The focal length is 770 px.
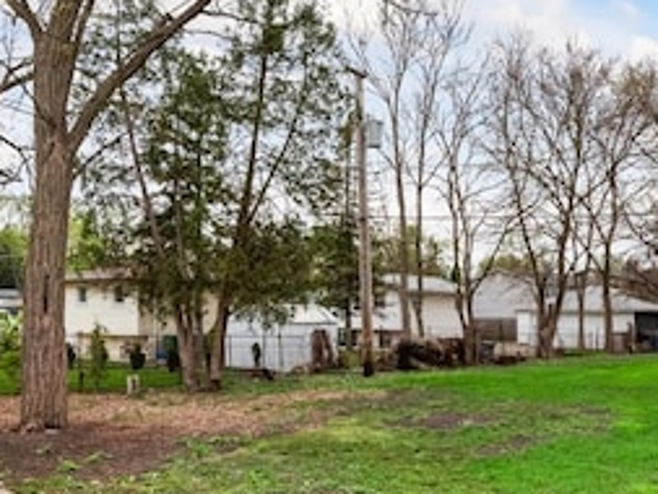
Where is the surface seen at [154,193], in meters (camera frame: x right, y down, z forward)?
(-3.08, -0.93, 13.80)

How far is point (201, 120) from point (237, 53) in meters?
1.39

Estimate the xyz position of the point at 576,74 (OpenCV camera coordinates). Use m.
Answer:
(7.09, -4.92, 21.84)

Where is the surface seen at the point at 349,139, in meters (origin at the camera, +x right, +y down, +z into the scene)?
(0.44, -2.15, 15.51)

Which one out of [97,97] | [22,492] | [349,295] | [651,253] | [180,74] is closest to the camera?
[22,492]

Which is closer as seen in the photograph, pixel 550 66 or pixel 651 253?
pixel 550 66

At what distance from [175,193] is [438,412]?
673 cm

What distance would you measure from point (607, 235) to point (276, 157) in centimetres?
1465

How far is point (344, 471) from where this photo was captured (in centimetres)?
585

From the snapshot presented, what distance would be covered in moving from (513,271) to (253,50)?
51.6 feet

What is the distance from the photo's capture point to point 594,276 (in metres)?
33.4

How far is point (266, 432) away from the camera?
788 cm

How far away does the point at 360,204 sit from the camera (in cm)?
1561

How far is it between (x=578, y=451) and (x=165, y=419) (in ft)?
15.5

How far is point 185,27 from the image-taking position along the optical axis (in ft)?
31.1

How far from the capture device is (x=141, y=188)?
44.8 feet

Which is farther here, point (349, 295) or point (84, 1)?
point (349, 295)

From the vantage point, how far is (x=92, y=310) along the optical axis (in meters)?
26.6

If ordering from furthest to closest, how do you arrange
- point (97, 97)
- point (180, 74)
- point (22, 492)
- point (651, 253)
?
point (651, 253)
point (180, 74)
point (97, 97)
point (22, 492)

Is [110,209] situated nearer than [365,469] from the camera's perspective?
No

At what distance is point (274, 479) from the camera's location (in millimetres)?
5630

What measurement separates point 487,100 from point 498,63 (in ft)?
3.37

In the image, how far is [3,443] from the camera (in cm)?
723
